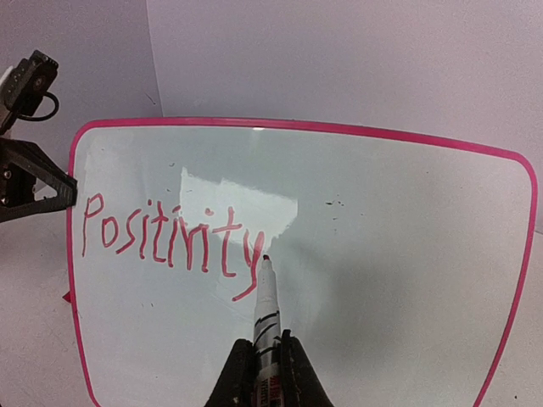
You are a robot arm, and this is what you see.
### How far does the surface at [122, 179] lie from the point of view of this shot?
Somewhere near 186mm.

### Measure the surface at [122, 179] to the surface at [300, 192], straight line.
I'd say 121mm.

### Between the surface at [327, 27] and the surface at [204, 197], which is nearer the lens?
The surface at [204, 197] is closest.

